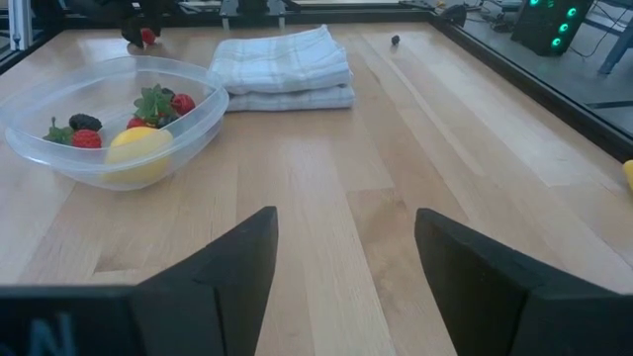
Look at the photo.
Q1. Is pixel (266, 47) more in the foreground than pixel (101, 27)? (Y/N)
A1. Y

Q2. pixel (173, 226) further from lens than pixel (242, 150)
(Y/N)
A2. N

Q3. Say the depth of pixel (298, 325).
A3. 19.2 cm

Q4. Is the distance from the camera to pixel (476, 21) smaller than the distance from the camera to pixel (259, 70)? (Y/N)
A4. N

